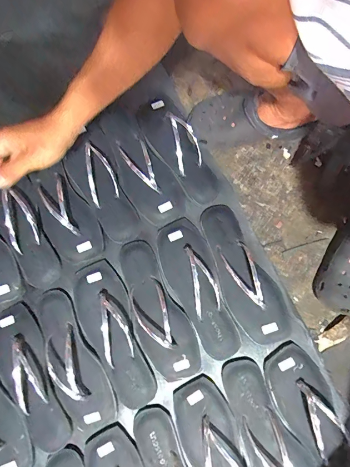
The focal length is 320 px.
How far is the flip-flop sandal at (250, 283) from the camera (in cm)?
57.2
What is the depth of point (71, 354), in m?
0.515
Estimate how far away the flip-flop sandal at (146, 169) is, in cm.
60.9
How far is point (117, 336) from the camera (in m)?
0.520
